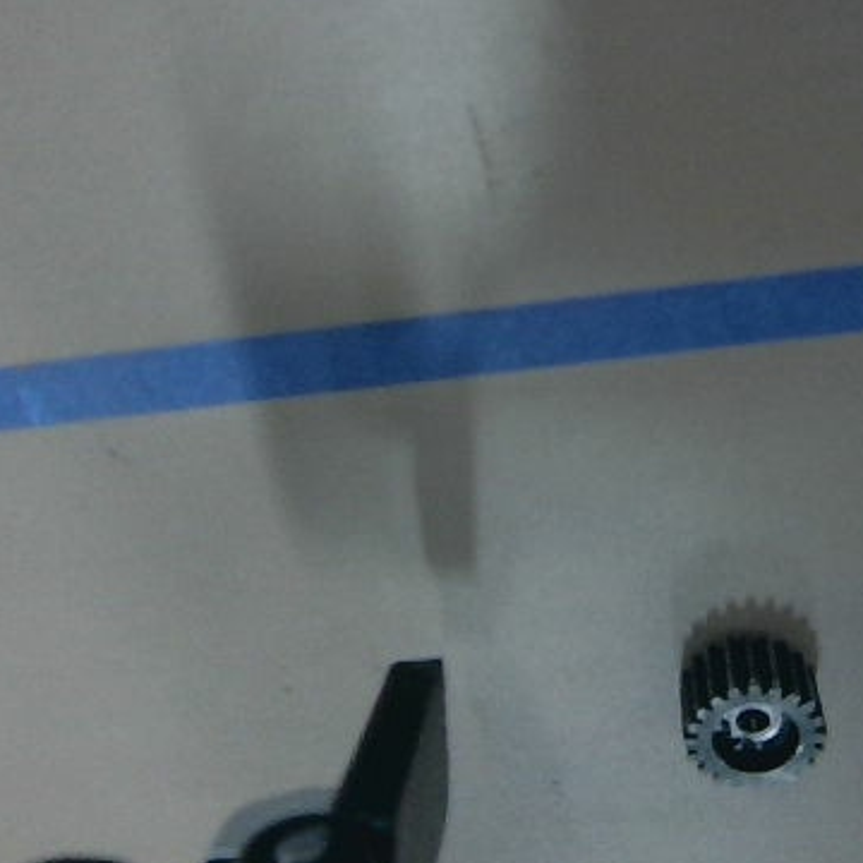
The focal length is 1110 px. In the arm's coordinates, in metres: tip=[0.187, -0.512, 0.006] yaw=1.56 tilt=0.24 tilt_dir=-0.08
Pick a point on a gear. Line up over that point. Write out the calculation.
Gear: pixel (753, 725)
Where the gripper would land: (680, 645)
Offset right in the image ≈ 0.011 m
Offset up in the image ≈ -0.011 m
Image right, in the arm's axes = (cos(yaw), sin(yaw)) = (cos(1.56), sin(1.56)) = (0.011, 1.000)
Image up, in the arm's axes = (-sin(yaw), cos(yaw)) = (-1.000, 0.011)
Move = offset right × image right + offset up × image up = 0.011 × (0.011, 1.000) + (-0.011) × (-1.000, 0.011) = (0.011, 0.011) m
Target = tip + move = (0.187, -0.512) + (0.011, 0.011) = (0.198, -0.501) m
Length of the move = √(0.011² + 0.011²) = 0.016 m
Lined up to begin with (within 0.02 m)? 0.016 < 0.02, so yes
